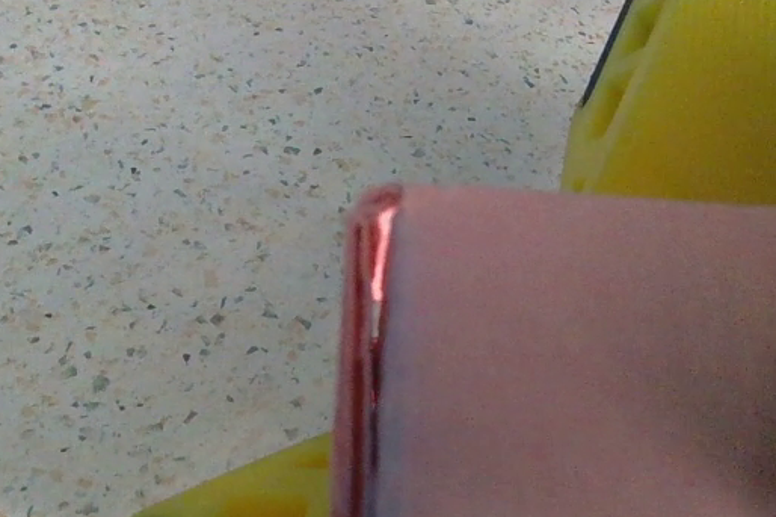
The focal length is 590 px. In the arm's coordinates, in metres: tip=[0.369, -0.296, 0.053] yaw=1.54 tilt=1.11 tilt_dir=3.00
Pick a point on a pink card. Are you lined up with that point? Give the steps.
Pink card: pixel (592, 396)
Spot straight below the gripper: (373, 461)
Offset right in the picture ≈ 0.006 m
Offset up in the picture ≈ -0.008 m, after correcting for the viewing angle (in raw pixels, the point is above the landing spot)
Picture right, in the arm's axes = (cos(yaw), sin(yaw)) = (cos(1.54), sin(1.54)) = (0.031, 1.000)
Picture up, in the arm's axes = (-sin(yaw), cos(yaw)) = (-1.000, 0.031)
Move = offset right * picture right + offset up * picture up = 0.006 * (0.031, 1.000) + (-0.008) * (-1.000, 0.031) = (0.008, 0.006) m
New position = tip + move = (0.369, -0.296) + (0.008, 0.006) = (0.377, -0.290) m
Distance to move = sqrt(0.008^2 + 0.006^2) = 0.010 m
Lined up (within 0.02 m)? 0.010 < 0.02, so yes
